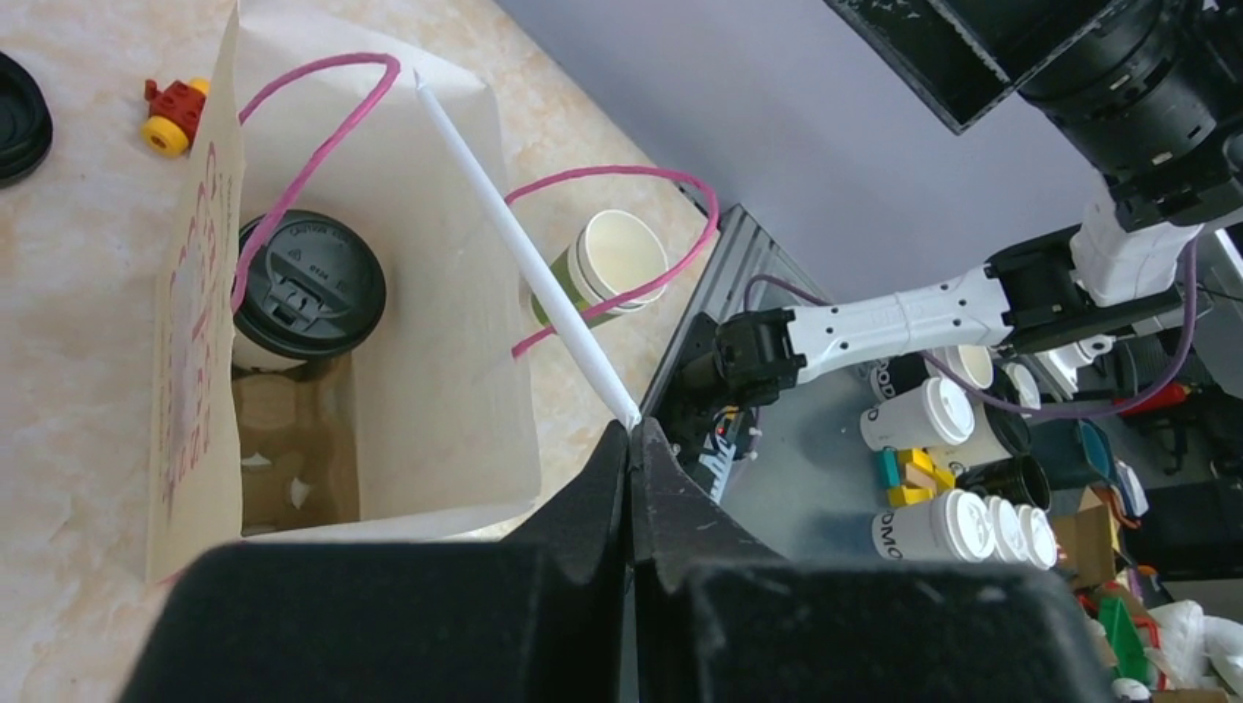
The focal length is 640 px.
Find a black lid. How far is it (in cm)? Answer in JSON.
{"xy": [312, 303], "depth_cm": 36.0}
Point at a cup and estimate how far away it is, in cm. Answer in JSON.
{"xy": [925, 418], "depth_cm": 80.3}
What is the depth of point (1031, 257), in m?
0.55
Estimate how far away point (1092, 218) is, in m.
0.44
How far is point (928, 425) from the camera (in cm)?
80.3
